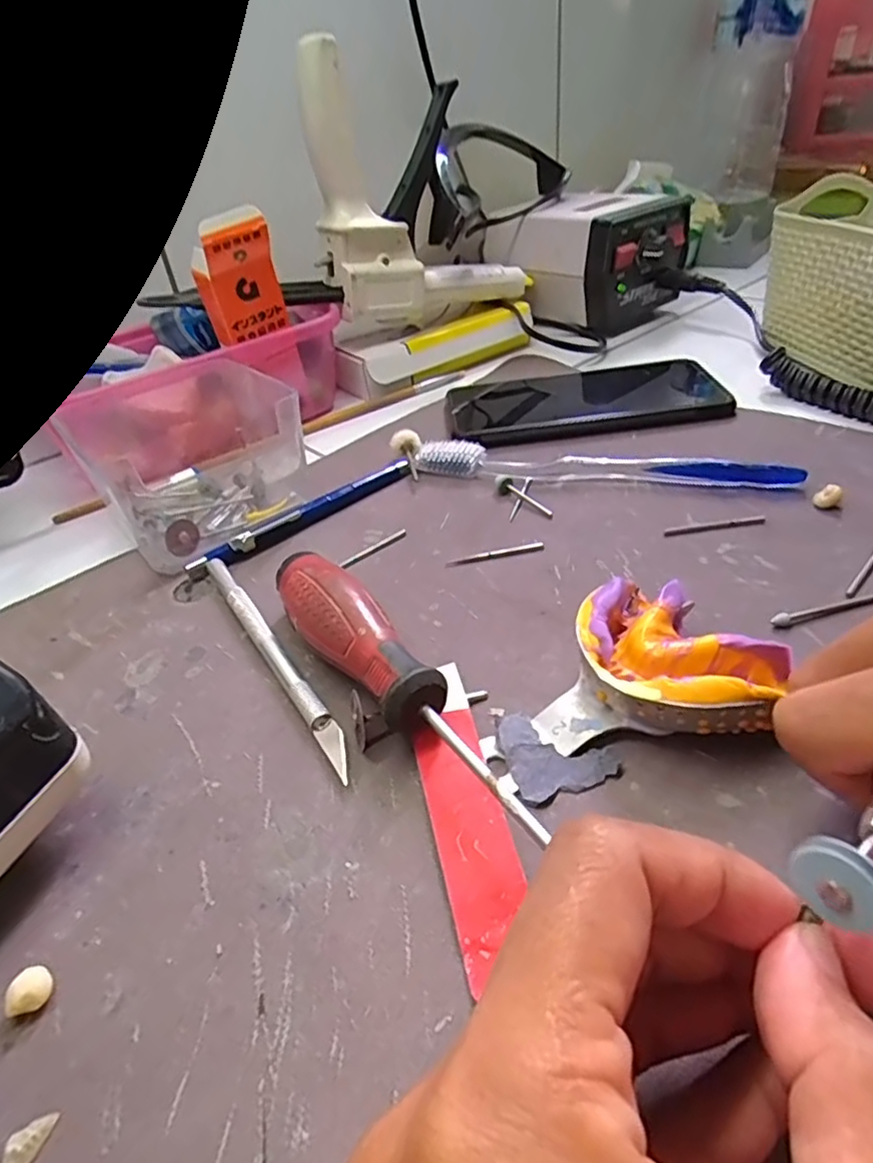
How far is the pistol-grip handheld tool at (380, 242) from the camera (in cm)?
41.9
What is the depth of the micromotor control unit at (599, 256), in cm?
51.3
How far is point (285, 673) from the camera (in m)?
0.235
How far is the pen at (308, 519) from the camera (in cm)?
31.3
